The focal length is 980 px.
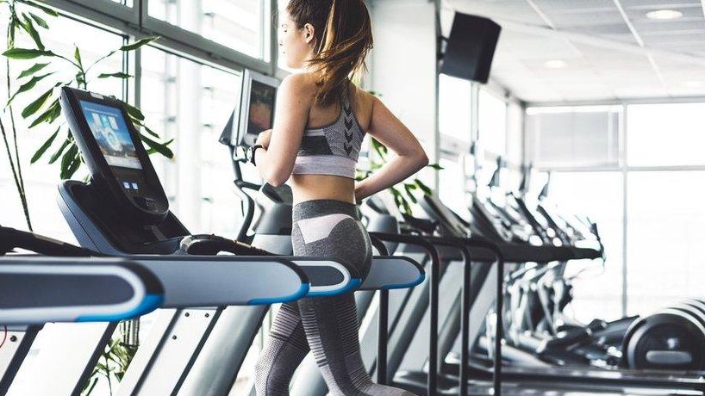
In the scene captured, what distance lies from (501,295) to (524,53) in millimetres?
4879

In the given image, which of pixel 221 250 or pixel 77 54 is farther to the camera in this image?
pixel 77 54

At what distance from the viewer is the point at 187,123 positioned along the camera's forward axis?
4.69m

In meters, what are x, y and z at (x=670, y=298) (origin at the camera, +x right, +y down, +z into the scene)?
(3.33, 1.05, 10.34)

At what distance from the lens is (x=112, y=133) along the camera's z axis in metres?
2.08

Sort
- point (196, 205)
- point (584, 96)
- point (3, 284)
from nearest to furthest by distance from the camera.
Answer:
point (3, 284) < point (196, 205) < point (584, 96)

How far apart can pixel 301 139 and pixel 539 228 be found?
4618 mm

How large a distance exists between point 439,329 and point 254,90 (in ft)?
8.25

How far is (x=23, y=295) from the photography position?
104 cm

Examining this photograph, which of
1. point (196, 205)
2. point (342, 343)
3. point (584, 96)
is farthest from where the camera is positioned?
point (584, 96)

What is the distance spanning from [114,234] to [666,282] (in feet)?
30.5

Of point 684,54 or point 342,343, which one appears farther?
point 684,54

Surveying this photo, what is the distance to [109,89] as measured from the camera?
3.92m

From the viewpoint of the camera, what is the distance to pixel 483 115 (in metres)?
9.70

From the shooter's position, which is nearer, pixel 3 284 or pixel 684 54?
pixel 3 284

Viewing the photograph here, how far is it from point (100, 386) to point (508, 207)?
11.3 ft

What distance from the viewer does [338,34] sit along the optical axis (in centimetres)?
217

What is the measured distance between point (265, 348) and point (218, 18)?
2977 millimetres

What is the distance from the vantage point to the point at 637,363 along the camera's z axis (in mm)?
6094

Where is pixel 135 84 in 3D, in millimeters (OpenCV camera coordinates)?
(-907, -474, 4089)

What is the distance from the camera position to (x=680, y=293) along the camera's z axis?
33.8ft

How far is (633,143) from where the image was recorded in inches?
411

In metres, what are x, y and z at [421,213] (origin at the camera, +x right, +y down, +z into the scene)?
(0.47, 0.10, 6.73)
